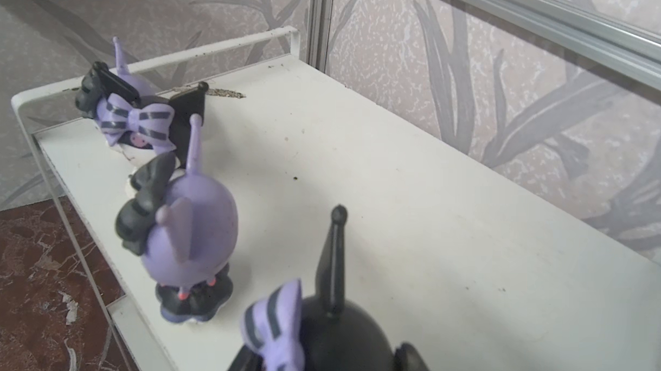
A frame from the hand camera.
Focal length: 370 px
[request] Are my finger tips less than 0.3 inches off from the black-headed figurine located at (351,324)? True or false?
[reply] false
